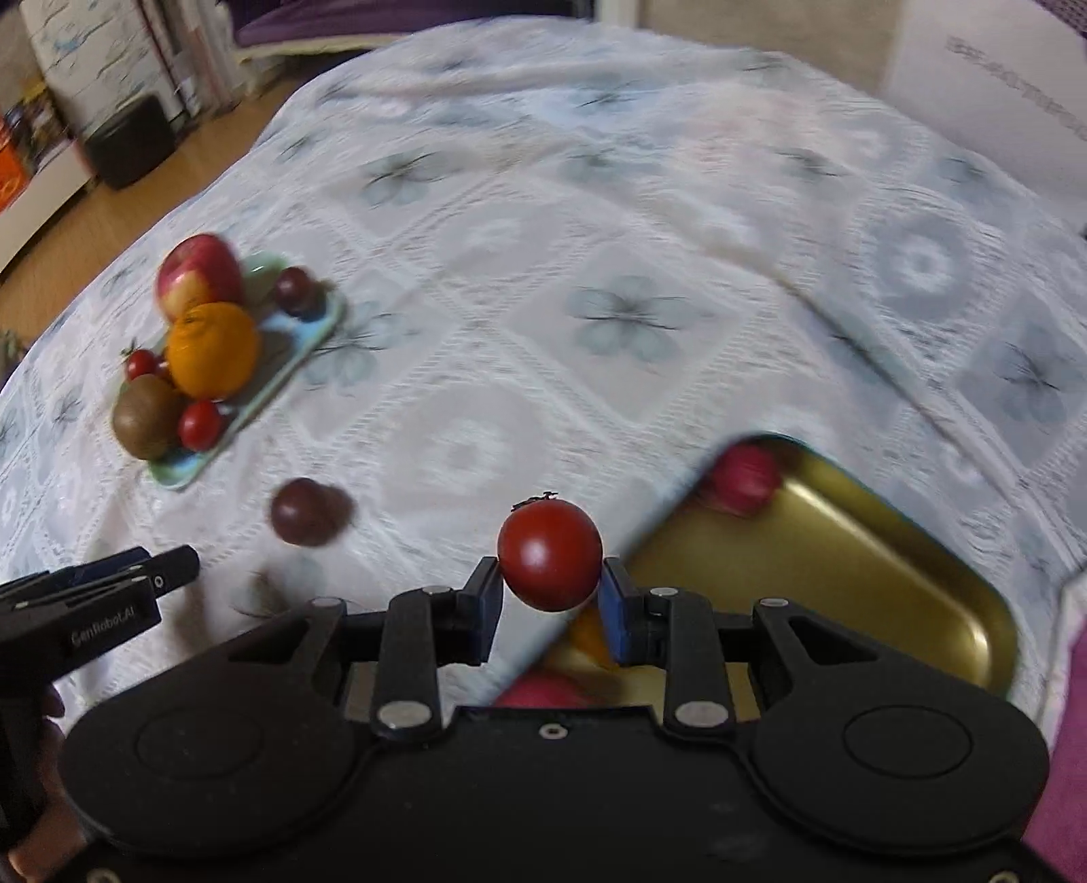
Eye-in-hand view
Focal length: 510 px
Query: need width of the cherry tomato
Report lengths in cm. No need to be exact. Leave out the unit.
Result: 3
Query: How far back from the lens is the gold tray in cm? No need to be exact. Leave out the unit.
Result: 23
